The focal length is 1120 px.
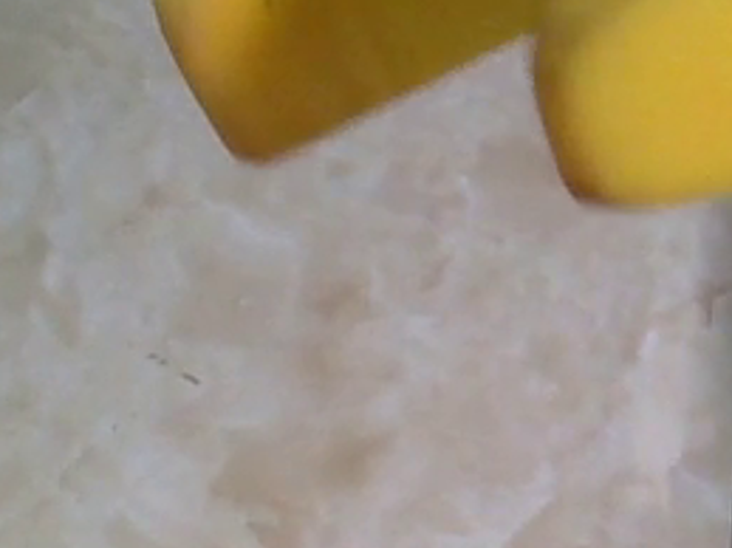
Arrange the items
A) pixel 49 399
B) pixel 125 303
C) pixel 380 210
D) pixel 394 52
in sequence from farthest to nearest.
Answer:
pixel 380 210 → pixel 125 303 → pixel 49 399 → pixel 394 52

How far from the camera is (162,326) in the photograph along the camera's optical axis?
0.421 metres

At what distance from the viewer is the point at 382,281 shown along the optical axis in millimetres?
452

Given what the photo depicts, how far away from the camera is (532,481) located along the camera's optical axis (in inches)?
16.19

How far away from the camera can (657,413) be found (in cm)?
44.0

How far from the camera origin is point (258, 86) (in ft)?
0.323

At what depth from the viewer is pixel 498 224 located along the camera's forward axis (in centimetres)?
48.2

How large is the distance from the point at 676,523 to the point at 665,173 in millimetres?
364

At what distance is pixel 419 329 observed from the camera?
0.442m

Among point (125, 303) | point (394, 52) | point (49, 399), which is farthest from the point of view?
point (125, 303)

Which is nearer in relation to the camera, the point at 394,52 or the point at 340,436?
the point at 394,52

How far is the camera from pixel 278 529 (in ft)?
1.253

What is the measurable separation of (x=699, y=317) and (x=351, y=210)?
0.511ft

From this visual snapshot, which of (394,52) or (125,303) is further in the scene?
(125,303)

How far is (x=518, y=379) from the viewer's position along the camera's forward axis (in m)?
0.437

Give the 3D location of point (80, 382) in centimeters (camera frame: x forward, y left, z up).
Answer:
(40.1, 10.1, -3.9)

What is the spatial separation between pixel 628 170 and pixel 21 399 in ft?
1.146

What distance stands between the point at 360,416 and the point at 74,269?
0.120 m

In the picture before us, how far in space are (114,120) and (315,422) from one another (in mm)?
157

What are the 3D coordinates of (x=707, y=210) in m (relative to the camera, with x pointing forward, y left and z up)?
(0.513, -0.159, 0.029)

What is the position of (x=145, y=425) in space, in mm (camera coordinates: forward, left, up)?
(396, 77, -54)

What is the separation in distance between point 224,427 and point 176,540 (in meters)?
0.047

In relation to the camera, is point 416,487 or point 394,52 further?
point 416,487
